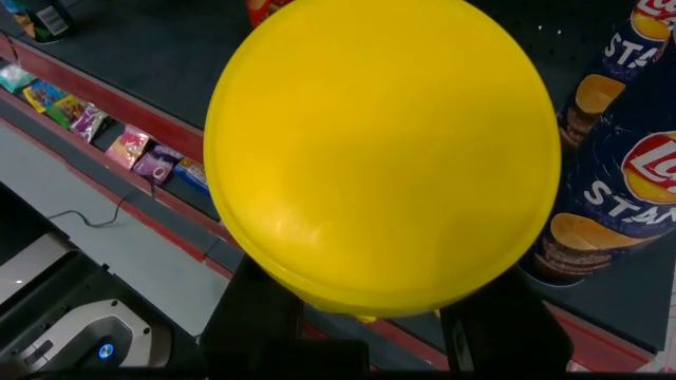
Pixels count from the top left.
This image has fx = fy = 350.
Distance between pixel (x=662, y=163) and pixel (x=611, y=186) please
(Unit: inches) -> 1.1
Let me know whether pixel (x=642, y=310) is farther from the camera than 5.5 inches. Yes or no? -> yes
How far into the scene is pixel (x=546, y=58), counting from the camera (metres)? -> 0.424
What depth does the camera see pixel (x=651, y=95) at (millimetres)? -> 153
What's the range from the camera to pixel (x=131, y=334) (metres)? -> 0.407
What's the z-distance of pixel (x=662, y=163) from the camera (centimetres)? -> 15.4
